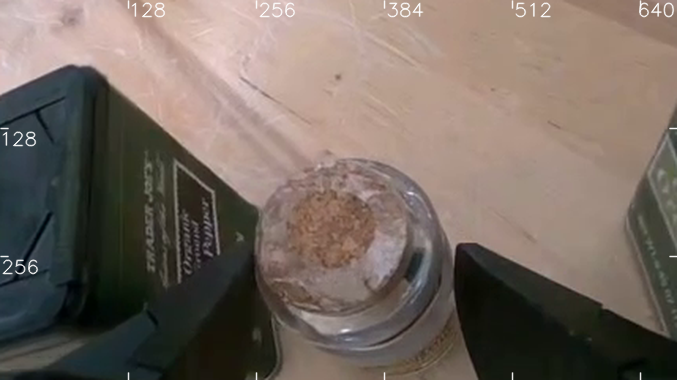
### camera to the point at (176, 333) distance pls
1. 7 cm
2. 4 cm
1. 7 cm

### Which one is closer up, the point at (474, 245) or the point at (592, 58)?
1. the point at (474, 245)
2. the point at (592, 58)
1. the point at (474, 245)

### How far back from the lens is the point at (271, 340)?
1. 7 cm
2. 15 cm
2. 15 cm

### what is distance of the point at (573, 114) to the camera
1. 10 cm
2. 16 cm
2. 16 cm

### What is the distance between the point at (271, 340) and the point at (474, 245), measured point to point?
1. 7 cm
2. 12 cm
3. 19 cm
1. 7 cm

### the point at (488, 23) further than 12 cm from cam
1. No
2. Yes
2. Yes

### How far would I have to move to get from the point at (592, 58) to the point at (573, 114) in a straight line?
2 cm

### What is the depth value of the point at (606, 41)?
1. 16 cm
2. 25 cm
1. 16 cm

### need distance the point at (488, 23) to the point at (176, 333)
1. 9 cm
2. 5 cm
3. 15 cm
3. 15 cm

